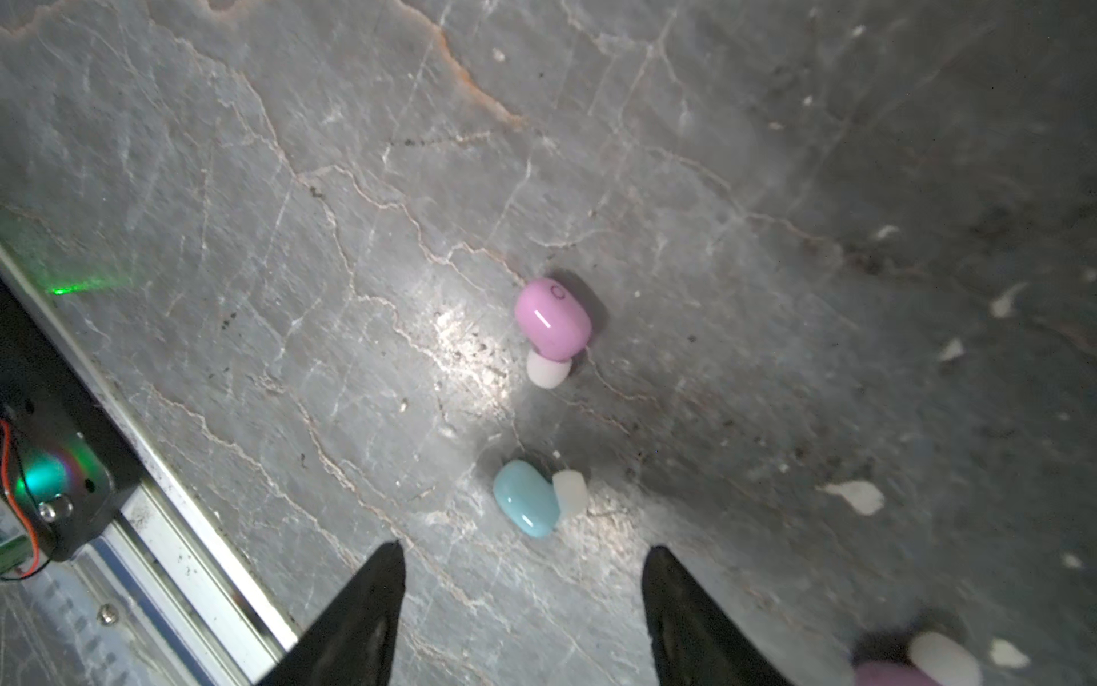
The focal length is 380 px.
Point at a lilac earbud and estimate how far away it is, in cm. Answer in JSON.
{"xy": [554, 320], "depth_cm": 9.5}
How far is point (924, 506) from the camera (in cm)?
9.5
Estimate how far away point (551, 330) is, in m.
0.10
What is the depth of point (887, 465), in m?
0.10
